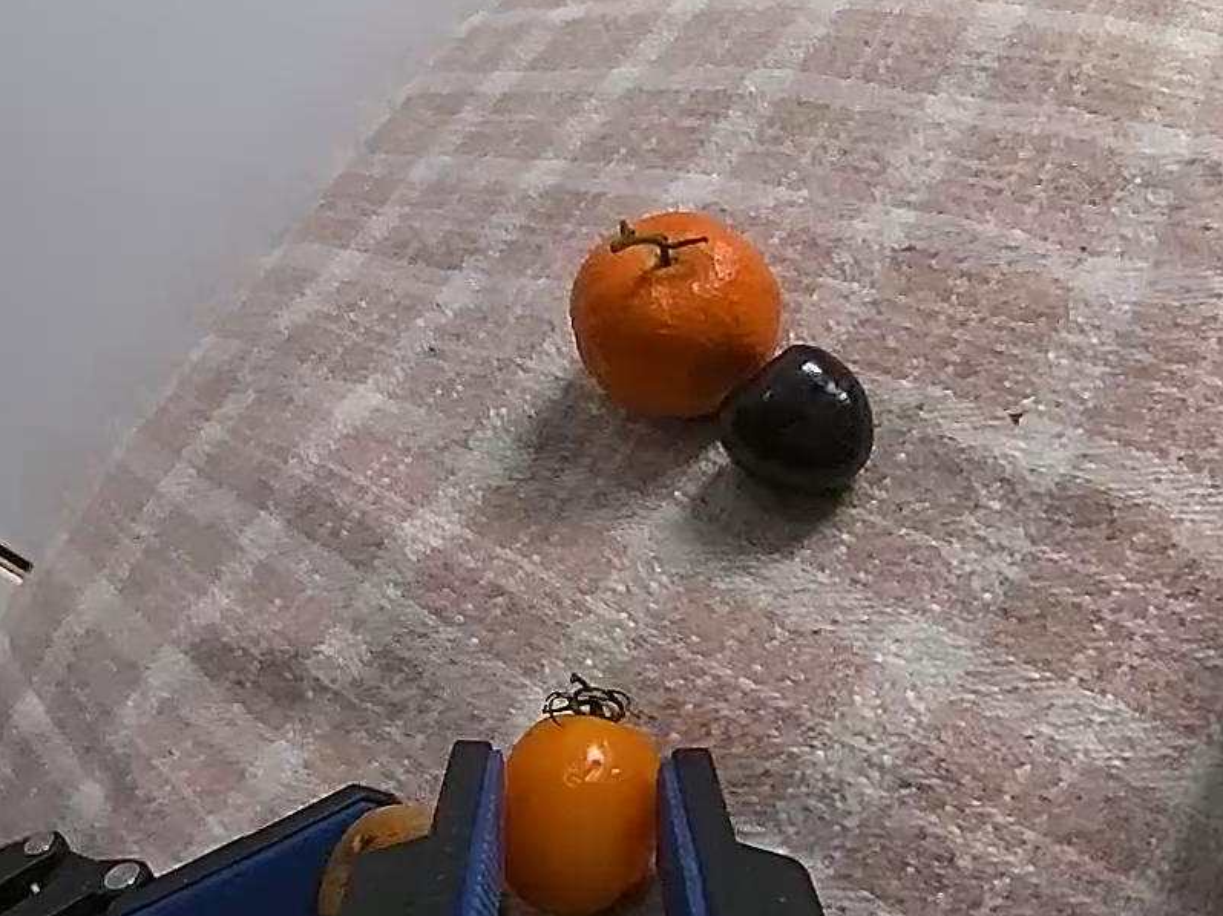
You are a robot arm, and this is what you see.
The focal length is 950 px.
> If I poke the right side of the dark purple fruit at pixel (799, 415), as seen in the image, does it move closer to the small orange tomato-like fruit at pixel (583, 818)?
yes
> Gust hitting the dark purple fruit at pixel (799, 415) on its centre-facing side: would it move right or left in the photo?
right
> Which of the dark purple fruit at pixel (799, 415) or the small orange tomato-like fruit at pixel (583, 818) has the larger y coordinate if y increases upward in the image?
the dark purple fruit
